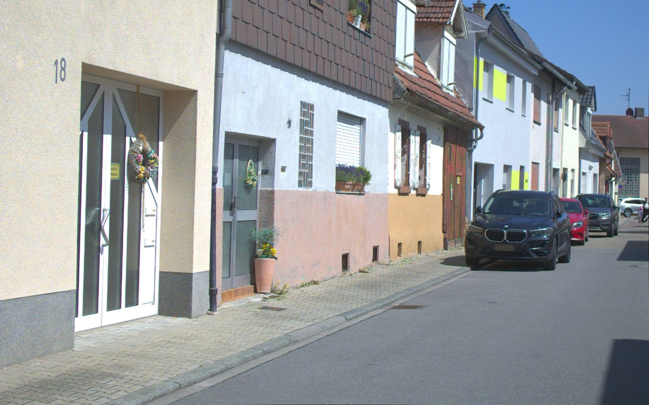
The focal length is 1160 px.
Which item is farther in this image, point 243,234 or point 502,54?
point 502,54

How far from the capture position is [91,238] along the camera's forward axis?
36.1 feet

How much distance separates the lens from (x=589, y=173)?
2223 inches

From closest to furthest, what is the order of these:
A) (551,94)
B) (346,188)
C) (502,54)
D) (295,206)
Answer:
(295,206) < (346,188) < (502,54) < (551,94)

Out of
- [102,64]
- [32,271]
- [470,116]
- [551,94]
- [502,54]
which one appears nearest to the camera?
[32,271]

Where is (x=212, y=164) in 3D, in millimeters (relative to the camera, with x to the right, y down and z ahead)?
(-1216, -375, 12853)

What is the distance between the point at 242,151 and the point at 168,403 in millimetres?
6480

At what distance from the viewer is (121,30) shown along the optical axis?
1065 centimetres

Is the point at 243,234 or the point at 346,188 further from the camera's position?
the point at 346,188

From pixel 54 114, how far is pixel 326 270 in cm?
874

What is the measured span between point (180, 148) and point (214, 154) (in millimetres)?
396

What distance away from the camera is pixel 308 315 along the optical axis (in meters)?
13.7

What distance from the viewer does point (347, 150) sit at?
19.1 metres

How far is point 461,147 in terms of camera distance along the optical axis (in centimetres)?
2915

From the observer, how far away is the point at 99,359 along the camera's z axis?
9776mm

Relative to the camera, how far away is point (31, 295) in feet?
30.3

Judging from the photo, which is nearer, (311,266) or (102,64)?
(102,64)

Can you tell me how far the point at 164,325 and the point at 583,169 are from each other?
45.5 meters

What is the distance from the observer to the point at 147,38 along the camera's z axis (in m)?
11.1

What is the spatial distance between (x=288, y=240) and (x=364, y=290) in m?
1.86

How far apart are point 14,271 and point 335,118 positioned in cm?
963

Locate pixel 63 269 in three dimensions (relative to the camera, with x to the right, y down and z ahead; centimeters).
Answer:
(-218, 59, 974)

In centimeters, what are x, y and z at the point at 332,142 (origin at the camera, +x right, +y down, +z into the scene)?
(16, -86, 1791)
